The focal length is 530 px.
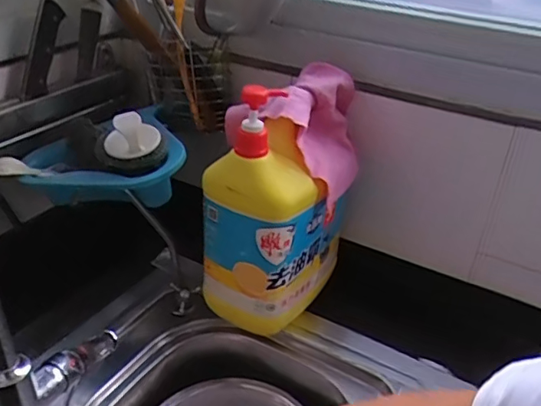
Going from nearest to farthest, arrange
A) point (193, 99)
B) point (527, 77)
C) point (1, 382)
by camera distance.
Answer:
point (1, 382) → point (527, 77) → point (193, 99)

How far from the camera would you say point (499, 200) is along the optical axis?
70.3cm

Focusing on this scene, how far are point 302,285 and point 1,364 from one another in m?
0.35

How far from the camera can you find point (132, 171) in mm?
617

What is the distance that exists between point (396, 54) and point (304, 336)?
1.280 ft

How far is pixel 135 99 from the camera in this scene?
79.6 cm

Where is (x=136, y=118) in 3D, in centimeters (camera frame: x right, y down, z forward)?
(-15.8, -10.0, 61.8)

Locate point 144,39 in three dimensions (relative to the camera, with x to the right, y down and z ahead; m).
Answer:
(-0.172, -0.224, 0.719)

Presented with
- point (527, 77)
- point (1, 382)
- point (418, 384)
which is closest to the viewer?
point (1, 382)

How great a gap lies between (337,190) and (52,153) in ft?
1.23

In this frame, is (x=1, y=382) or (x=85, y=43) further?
(x=85, y=43)

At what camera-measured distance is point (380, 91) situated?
25.67 inches

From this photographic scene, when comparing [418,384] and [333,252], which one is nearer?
[418,384]

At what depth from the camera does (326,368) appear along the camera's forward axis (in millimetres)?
684

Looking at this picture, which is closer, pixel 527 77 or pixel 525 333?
pixel 527 77

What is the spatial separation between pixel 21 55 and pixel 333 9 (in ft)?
1.31

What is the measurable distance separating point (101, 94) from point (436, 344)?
61.6cm

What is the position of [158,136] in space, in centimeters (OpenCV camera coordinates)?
(-13.6, -8.0, 63.6)

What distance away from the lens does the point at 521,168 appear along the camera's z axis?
62.8 centimetres

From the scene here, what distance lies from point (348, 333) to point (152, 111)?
1.346 ft

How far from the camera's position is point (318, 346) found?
0.70m

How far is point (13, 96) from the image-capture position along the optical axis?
27.08 inches

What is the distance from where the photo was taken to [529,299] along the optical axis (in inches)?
27.09
